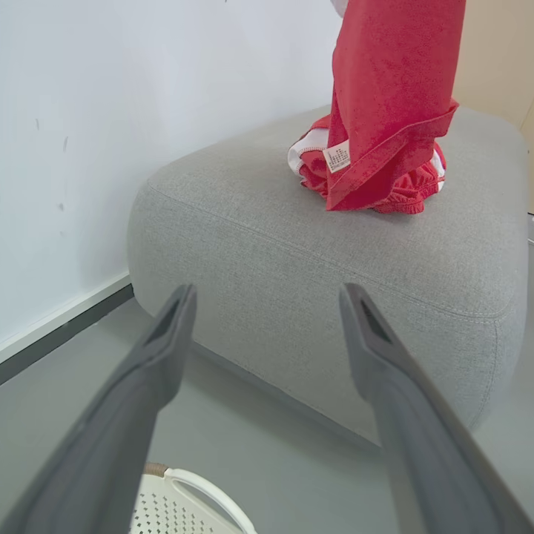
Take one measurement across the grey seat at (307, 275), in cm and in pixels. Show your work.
Real size ~ 54.0 cm
Endpoints: (131, 276), (526, 274)
Size in the image = sqrt((526 - 131)**2 + (276 - 274)**2) = 395 px
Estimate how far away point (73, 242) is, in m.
0.591
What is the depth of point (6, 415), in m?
0.530
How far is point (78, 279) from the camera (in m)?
0.629
